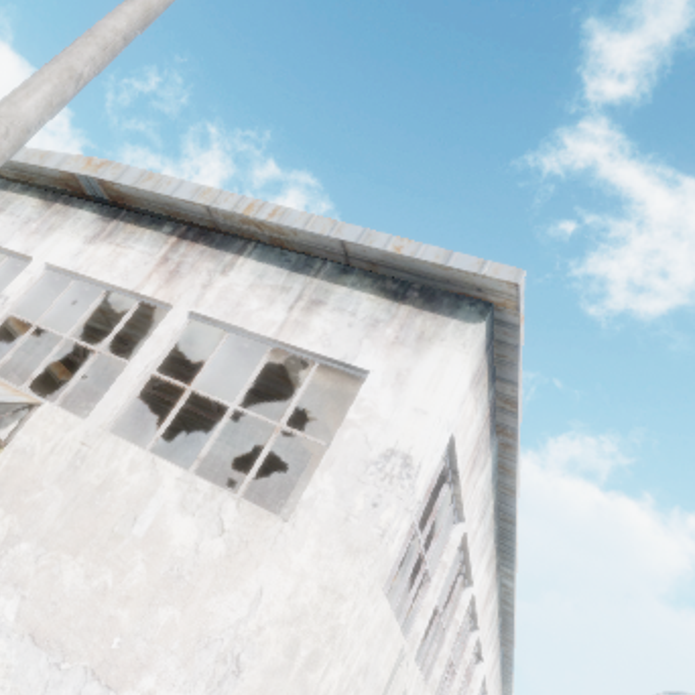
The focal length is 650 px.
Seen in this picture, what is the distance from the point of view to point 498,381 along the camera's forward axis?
1247cm

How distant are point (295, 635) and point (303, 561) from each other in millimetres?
870

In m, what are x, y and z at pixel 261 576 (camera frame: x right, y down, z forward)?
(-1.17, 2.97, 8.78)

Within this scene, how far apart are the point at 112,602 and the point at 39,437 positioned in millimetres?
3306

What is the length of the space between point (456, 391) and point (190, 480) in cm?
421

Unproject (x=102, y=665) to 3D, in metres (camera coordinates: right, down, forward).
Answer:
(-3.16, 4.04, 8.44)

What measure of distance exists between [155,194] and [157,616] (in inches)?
323

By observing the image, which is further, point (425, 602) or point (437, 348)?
point (425, 602)

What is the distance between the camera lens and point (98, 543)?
30.9 feet

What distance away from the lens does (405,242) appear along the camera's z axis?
1092 cm

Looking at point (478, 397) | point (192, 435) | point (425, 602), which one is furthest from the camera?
point (192, 435)

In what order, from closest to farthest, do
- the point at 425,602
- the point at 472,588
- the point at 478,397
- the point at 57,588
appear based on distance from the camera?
the point at 57,588, the point at 478,397, the point at 425,602, the point at 472,588

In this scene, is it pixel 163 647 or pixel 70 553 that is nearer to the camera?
pixel 163 647

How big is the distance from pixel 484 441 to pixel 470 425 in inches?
67.7

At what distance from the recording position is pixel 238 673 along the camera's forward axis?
26.8 ft

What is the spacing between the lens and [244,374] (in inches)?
744

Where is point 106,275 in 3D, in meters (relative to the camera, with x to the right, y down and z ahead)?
(-4.93, -1.48, 12.75)

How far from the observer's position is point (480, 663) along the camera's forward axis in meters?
23.5

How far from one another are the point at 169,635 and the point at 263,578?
1.37m

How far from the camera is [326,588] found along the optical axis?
8556 mm

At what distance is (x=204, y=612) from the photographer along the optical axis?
862cm

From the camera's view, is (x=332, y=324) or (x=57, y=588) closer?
(x=57, y=588)

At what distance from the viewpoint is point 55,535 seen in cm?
960
